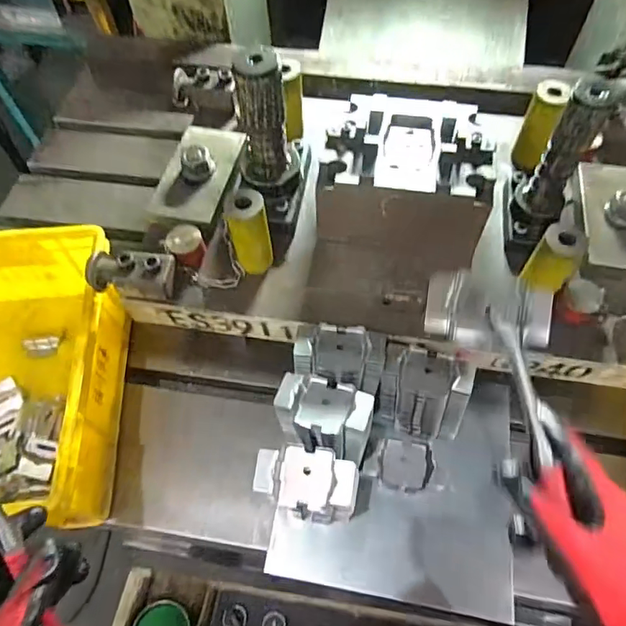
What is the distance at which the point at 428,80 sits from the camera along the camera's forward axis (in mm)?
854

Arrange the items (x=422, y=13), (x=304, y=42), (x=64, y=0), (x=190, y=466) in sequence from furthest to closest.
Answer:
(x=304, y=42), (x=64, y=0), (x=422, y=13), (x=190, y=466)

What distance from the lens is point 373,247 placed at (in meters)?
0.56

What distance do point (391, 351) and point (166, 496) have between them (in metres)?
0.31

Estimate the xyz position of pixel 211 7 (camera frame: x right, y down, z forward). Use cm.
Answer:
(-17.4, -52.3, 87.6)

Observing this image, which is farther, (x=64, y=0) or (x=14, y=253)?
(x=64, y=0)

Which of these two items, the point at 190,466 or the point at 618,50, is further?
the point at 618,50

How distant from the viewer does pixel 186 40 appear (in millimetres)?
920

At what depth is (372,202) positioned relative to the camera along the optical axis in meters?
0.53

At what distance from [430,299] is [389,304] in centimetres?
16.4

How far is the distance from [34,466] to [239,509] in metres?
0.23

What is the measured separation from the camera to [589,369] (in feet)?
1.69

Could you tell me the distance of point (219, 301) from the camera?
1.842ft

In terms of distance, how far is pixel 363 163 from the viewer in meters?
0.52

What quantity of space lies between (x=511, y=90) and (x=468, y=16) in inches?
15.03

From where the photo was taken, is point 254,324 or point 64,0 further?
point 64,0

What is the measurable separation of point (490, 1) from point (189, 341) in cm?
101.5

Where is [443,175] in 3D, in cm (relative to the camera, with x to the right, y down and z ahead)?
(13.1, -13.7, 50.3)

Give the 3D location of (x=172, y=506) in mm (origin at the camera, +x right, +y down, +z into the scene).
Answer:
(-162, 224, 568)

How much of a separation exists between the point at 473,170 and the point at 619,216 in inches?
7.55

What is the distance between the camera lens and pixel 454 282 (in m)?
0.39

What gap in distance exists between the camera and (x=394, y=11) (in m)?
1.13

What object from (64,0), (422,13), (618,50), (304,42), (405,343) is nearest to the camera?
(405,343)
